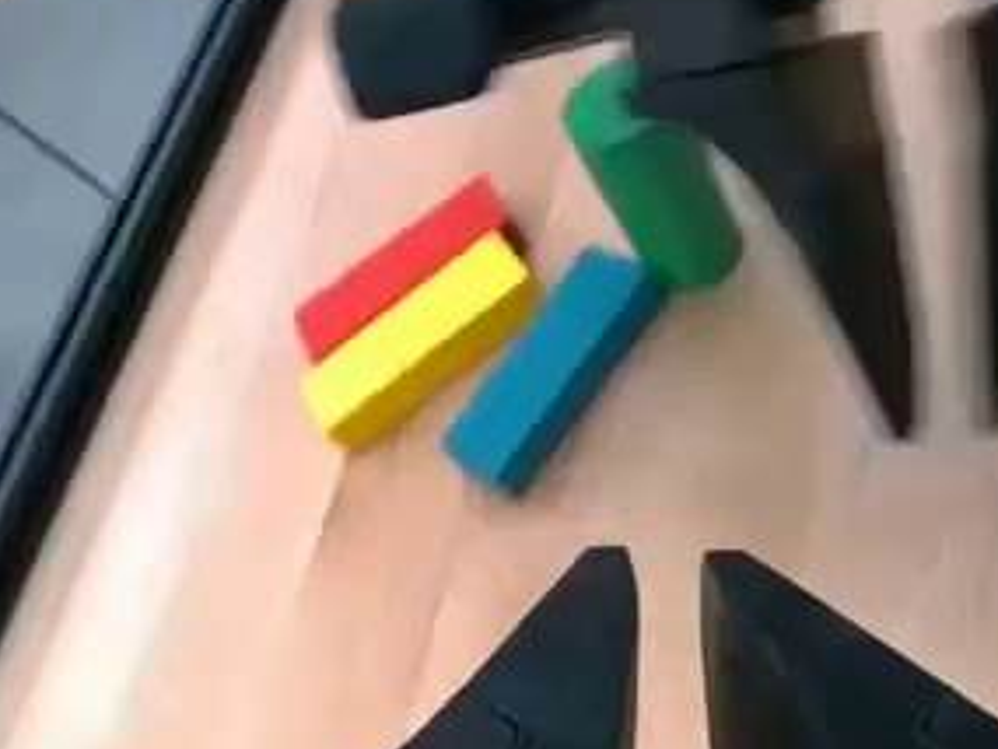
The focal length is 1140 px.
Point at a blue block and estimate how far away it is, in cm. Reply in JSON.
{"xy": [604, 302], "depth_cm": 31.1}
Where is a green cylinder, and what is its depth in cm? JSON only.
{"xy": [642, 159], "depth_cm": 27.7}
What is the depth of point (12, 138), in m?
2.30
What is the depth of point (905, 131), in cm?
31.6
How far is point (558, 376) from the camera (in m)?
0.30
